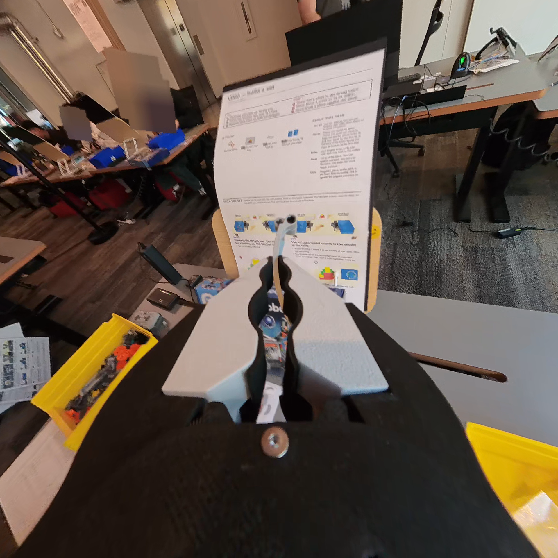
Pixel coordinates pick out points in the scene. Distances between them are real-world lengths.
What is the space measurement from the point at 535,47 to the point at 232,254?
14.580ft

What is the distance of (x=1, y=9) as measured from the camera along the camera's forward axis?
14.302ft

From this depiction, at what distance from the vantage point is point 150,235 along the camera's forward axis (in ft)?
8.928

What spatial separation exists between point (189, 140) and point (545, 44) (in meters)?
4.021

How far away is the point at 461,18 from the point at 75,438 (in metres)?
4.726

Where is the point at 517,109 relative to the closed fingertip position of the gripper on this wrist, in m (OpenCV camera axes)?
(1.576, -1.105, 1.391)

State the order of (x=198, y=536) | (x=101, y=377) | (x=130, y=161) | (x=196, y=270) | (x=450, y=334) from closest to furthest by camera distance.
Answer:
(x=198, y=536) < (x=450, y=334) < (x=101, y=377) < (x=196, y=270) < (x=130, y=161)

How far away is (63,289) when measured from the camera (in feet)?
8.232

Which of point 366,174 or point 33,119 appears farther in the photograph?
point 33,119

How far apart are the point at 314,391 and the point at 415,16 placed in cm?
438.1

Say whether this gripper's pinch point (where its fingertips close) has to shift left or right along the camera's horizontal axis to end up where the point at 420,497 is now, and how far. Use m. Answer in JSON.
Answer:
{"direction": "right", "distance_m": 0.027}

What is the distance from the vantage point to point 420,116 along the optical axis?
3.726ft

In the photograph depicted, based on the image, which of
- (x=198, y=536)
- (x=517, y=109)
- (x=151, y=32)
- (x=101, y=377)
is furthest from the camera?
(x=151, y=32)

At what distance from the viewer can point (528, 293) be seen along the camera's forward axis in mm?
1180

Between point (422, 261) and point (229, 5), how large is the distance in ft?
18.411

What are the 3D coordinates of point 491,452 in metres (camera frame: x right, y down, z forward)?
(0.332, 0.271, 0.366)

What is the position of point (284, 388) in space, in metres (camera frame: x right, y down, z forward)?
(0.013, 0.255, 0.546)

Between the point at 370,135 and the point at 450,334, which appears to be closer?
the point at 370,135

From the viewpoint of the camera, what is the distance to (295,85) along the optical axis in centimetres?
38.3

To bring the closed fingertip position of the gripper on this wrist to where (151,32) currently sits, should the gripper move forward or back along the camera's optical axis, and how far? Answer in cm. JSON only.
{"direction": "forward", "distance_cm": 443.2}

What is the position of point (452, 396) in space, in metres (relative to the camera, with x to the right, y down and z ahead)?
(0.336, 0.227, 0.453)

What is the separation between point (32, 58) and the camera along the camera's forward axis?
15.460 ft

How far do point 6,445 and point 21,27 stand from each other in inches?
289.47

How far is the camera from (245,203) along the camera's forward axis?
0.442 m

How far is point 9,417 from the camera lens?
164.1 cm

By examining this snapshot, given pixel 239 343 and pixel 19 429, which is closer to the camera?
pixel 239 343

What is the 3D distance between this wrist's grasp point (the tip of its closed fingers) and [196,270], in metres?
0.839
